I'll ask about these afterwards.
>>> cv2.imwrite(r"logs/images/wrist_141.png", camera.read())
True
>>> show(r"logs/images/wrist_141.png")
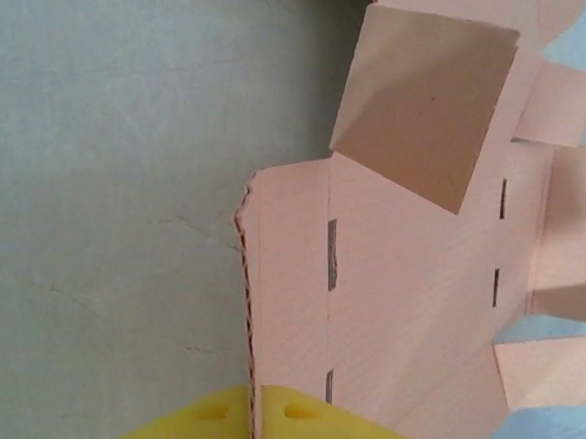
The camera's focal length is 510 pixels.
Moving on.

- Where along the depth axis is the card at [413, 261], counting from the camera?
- 18.9 cm or so.
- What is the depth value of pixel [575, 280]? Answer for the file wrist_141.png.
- Somewhere near 29.1 cm.
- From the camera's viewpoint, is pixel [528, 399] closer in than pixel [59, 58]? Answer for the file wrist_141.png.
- no
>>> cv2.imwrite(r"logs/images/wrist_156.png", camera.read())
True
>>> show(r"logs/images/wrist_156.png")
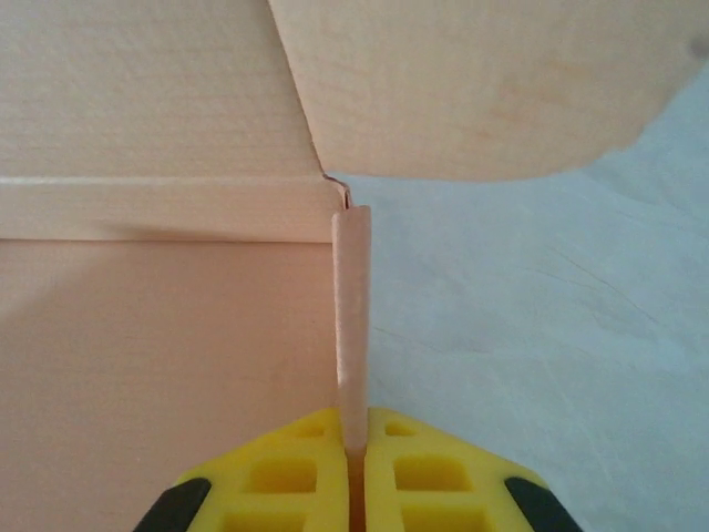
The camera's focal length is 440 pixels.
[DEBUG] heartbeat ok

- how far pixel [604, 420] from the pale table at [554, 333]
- That's roughly 3.9 cm.
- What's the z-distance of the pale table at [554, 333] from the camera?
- I'd say 18.7 cm.
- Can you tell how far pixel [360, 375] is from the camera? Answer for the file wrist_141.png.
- I'd say 16.8 cm.
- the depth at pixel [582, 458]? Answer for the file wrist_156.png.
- Estimated at 17.1 cm.
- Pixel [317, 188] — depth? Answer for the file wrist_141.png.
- Roughly 13.8 cm from the viewpoint.
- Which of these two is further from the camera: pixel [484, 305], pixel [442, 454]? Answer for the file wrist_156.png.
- Farther: pixel [484, 305]
